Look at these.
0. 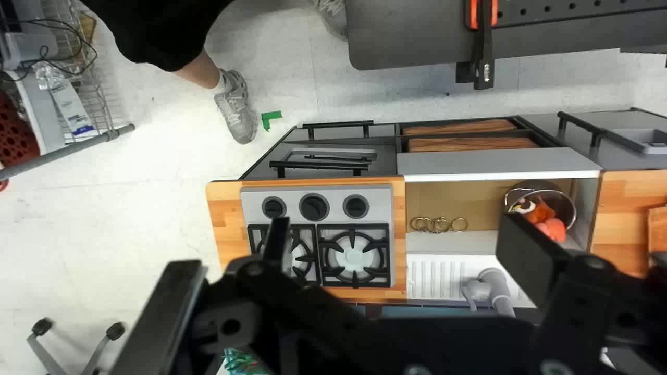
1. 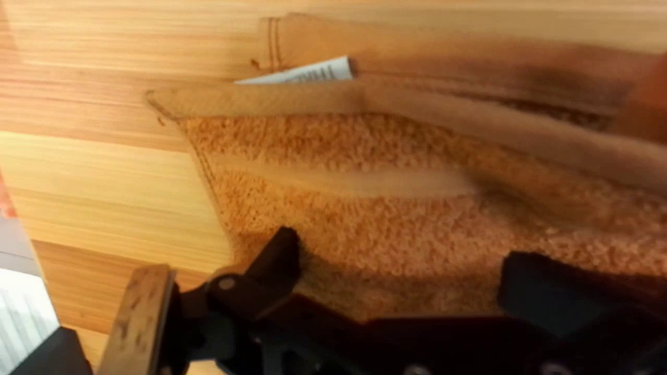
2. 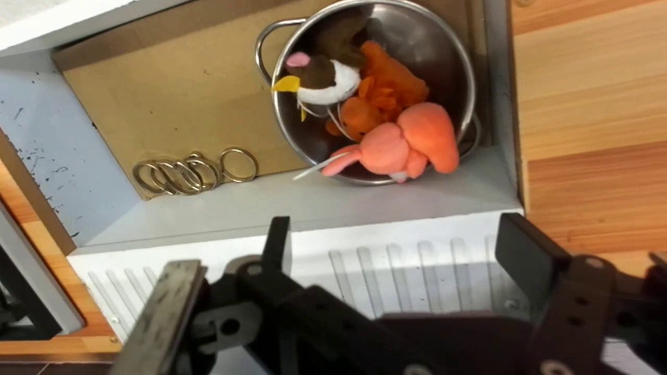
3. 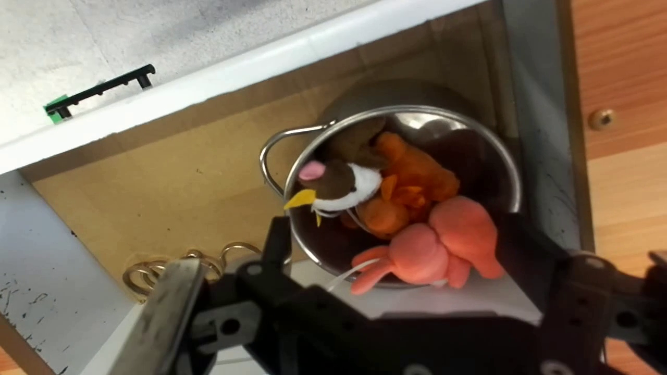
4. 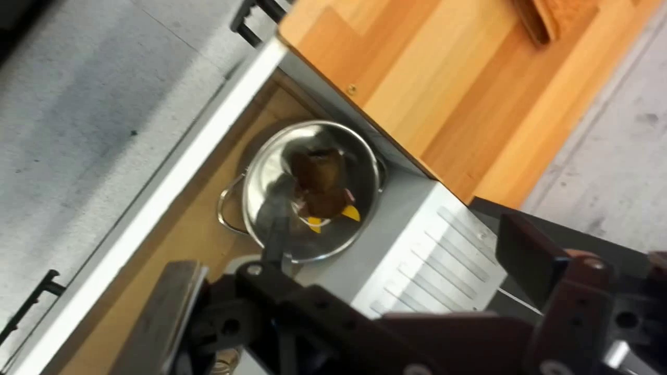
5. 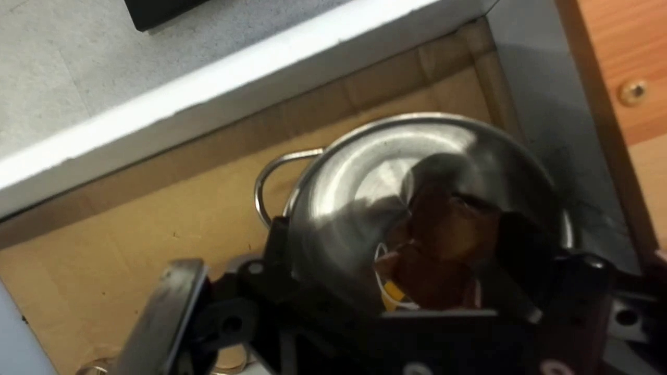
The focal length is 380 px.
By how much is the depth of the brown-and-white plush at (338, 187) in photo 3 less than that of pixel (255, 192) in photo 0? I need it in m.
0.55 m
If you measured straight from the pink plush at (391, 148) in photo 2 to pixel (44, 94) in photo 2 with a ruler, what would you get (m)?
0.27 m
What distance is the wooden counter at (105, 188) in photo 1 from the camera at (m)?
0.18 m
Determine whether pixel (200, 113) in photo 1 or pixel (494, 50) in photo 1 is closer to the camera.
pixel (494, 50) in photo 1
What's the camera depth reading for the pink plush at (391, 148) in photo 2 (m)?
0.24 m
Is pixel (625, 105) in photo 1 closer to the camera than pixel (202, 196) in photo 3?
yes
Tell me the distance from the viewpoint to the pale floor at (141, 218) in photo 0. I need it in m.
1.59 m
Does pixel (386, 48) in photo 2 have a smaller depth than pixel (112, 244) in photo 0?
yes
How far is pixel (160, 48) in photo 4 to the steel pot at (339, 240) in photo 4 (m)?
0.63 m
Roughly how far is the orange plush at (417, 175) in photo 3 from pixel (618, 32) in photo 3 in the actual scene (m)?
0.11 m
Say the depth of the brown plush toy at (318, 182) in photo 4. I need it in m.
0.33 m
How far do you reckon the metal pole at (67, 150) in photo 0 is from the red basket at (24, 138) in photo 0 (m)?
0.19 m
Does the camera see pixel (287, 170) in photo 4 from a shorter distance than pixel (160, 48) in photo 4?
yes
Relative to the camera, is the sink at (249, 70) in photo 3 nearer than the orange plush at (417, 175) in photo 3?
yes
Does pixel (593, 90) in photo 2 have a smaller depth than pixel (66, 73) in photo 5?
yes
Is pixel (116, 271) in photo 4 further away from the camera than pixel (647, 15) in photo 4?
no
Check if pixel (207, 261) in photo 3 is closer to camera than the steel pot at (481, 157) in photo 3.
no
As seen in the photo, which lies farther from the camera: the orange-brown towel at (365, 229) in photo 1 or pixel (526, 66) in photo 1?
the orange-brown towel at (365, 229) in photo 1
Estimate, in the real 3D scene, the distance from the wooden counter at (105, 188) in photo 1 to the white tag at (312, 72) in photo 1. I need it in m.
0.12 m
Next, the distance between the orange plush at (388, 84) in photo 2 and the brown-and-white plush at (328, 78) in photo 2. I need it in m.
0.04 m
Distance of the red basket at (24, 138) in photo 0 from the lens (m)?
1.17 m
